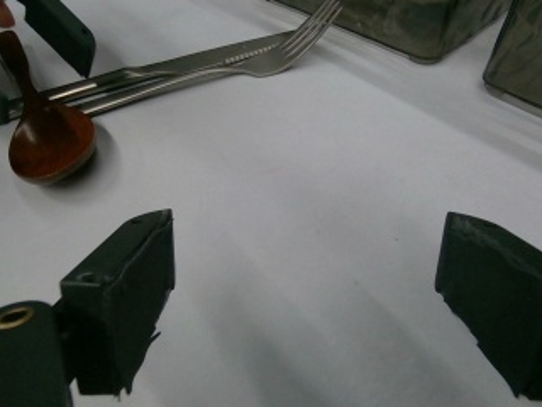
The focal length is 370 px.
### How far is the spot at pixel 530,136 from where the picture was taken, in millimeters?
About 160 millimeters.

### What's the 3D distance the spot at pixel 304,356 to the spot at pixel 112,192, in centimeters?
About 11.2 centimeters.

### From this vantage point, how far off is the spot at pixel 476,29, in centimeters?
About 20.7 centimeters.

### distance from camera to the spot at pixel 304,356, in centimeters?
About 11.5 centimeters.

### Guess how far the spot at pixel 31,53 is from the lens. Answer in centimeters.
About 26.3 centimeters.

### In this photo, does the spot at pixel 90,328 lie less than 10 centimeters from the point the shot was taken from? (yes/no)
Yes.

